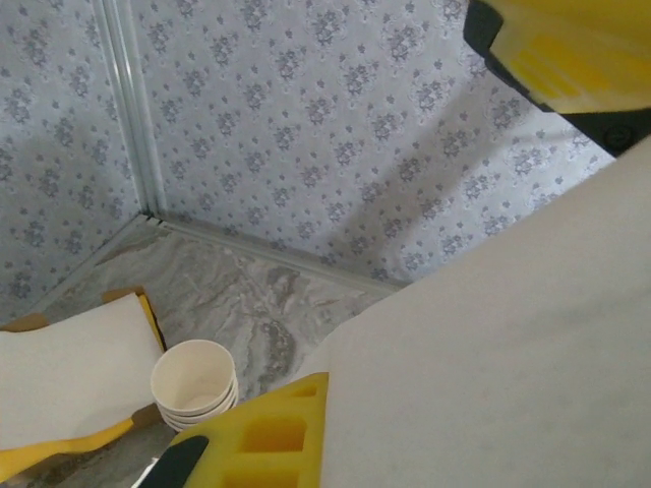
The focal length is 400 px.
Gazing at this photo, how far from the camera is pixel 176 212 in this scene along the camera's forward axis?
0.925 m

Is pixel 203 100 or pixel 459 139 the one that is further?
pixel 203 100

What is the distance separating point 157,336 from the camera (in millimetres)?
599

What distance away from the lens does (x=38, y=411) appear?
1.569 feet

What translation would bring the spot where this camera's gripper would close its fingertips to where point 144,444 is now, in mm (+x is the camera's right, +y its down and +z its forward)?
(-246, 229, 428)

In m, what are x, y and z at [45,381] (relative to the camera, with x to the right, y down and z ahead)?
(-0.373, 0.179, 0.516)

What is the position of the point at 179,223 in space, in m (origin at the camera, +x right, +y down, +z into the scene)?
(-0.340, -0.049, 0.899)

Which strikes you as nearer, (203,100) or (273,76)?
(273,76)

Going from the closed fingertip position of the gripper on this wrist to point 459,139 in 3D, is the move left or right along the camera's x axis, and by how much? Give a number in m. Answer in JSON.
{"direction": "right", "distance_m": 0.203}

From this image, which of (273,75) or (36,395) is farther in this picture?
(273,75)

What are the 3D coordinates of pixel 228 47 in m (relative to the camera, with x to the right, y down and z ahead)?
(-0.167, -0.323, 0.648)

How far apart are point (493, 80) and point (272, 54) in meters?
0.341

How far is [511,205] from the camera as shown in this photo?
2.214 feet

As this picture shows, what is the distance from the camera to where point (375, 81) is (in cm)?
61.6

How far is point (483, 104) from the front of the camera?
1.931ft

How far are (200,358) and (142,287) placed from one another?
1.047 ft

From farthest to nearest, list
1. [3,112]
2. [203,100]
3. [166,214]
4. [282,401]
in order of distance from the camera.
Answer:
[166,214]
[203,100]
[3,112]
[282,401]

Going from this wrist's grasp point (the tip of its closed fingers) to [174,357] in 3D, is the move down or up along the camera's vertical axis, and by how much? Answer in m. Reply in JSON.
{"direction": "down", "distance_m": 0.093}

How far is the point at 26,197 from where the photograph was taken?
0.616 meters

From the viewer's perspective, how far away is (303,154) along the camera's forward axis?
733 mm

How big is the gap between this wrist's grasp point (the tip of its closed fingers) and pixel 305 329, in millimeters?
608

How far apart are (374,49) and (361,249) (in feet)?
1.269

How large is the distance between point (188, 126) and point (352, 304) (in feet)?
1.517

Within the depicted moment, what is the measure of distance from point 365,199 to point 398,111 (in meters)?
0.180

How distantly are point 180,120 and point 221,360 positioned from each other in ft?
1.657

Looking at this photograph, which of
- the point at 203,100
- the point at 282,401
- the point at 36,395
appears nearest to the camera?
the point at 282,401

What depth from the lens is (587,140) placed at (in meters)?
0.579
